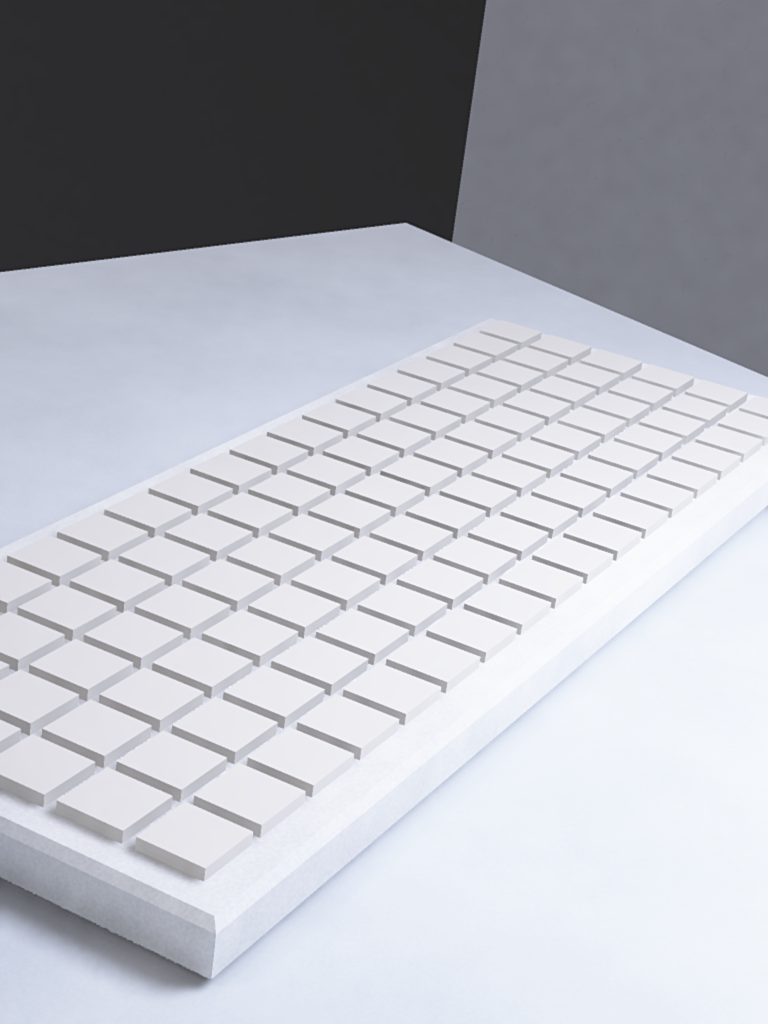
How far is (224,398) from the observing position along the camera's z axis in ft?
2.088

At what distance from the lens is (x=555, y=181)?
9.045ft

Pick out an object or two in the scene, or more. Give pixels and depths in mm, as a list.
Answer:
- keyboard [338, 621]: 466 mm

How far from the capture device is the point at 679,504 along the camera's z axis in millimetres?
558

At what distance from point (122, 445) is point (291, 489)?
7.9cm

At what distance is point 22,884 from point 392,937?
0.236 feet

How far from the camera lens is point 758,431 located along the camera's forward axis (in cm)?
62.0

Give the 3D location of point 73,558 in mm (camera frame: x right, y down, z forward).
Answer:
(-75, 11, 479)

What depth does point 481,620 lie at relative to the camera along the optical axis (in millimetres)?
476

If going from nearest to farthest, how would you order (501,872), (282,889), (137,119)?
(282,889)
(501,872)
(137,119)

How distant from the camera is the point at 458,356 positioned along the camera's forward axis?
0.650m

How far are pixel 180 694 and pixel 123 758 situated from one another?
3.0cm

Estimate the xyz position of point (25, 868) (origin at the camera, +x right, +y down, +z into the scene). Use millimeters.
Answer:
(-68, 68, 379)

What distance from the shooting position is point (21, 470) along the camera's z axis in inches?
22.24

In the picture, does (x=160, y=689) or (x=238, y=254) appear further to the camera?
(x=238, y=254)

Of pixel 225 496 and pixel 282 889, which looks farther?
pixel 225 496

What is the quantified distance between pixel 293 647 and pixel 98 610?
0.046m

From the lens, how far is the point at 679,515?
0.558 metres
